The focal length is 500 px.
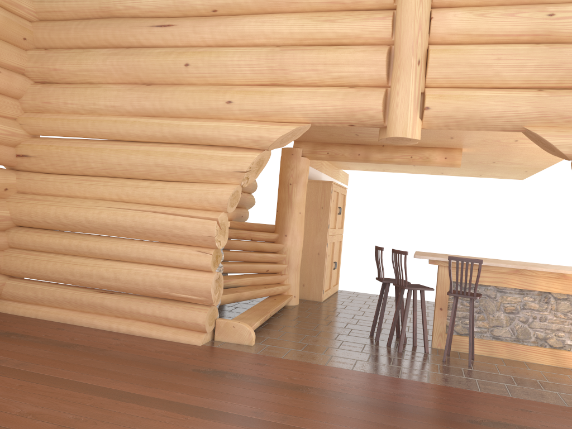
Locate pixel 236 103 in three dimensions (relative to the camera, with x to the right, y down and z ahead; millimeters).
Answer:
(-600, -1337, 5943)

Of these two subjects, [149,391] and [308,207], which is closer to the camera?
[149,391]

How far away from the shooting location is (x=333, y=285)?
1105cm

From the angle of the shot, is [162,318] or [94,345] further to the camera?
[162,318]

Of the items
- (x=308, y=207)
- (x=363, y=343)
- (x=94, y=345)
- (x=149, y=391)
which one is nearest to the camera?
(x=149, y=391)

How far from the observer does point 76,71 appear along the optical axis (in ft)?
21.7

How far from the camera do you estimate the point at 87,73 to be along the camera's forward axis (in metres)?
6.58

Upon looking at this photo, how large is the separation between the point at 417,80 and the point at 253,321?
366 cm

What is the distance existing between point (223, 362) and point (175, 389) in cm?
96

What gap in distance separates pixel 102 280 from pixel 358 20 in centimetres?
447

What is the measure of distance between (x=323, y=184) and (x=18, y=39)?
568cm

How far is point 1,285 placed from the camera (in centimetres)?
680

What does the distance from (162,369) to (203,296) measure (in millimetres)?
1176

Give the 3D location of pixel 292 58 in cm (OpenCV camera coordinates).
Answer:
(8, -181, 575)

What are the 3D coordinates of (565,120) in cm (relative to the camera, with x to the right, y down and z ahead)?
(282, -94, 500)

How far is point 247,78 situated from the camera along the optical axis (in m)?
5.99

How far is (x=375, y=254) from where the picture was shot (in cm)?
721

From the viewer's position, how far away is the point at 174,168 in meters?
6.24

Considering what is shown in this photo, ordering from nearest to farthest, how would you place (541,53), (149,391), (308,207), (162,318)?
(149,391)
(541,53)
(162,318)
(308,207)

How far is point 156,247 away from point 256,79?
95.1 inches

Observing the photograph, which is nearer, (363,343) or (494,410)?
(494,410)

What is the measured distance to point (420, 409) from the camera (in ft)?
14.8

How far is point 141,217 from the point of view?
618 cm
